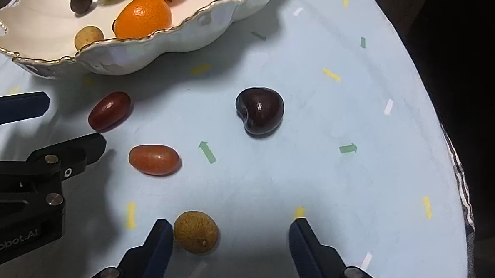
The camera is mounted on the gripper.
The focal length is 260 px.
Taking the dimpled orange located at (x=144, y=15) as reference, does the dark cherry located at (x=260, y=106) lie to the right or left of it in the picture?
right
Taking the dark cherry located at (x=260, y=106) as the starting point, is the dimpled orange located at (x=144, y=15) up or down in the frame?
up
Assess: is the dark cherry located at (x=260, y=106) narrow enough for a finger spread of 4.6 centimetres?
yes
